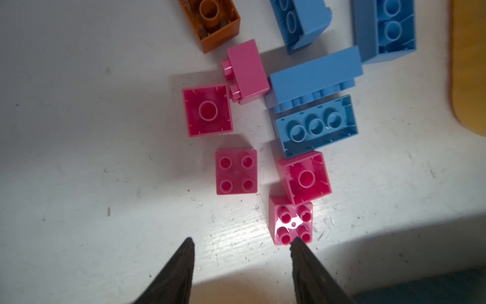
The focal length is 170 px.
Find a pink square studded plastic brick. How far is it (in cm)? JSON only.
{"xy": [237, 166], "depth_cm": 12.9}
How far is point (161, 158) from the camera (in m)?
0.143
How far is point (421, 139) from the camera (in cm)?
15.9
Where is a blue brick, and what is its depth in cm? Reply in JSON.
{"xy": [385, 40], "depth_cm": 12.7}
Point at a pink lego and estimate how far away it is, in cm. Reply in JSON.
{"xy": [243, 71], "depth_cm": 11.1}
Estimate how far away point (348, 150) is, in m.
0.155
